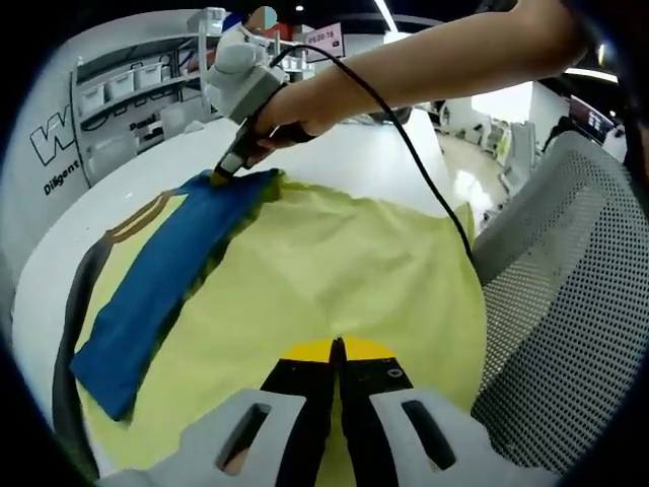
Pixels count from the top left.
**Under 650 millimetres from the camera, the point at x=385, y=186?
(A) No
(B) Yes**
B

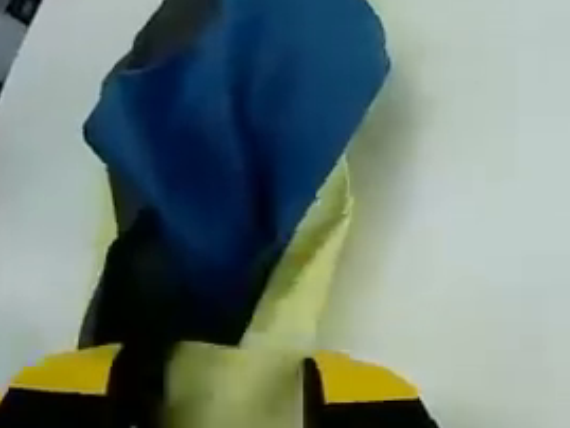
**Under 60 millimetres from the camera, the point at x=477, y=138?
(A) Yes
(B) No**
B

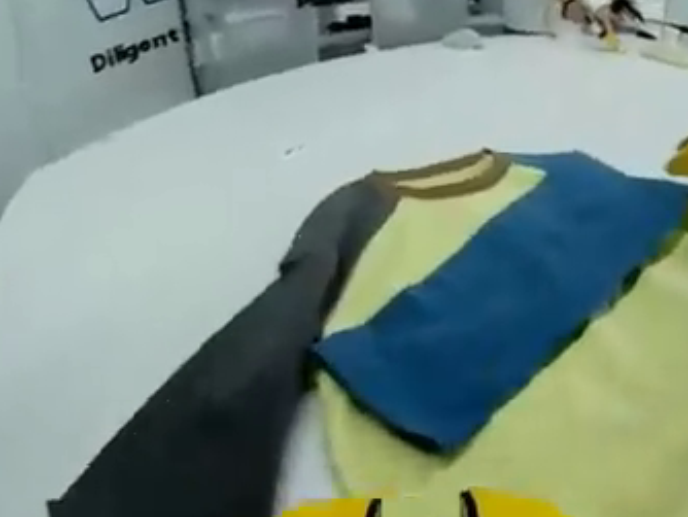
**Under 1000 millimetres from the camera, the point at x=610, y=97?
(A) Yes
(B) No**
A

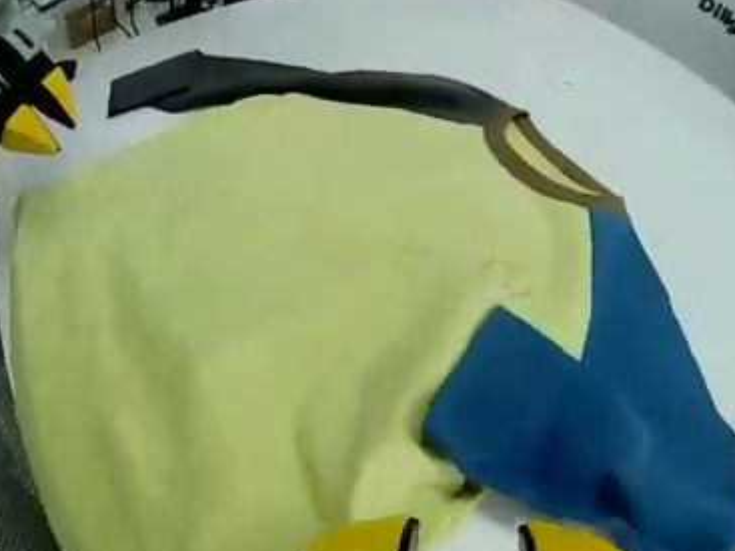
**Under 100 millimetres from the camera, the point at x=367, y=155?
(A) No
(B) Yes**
A

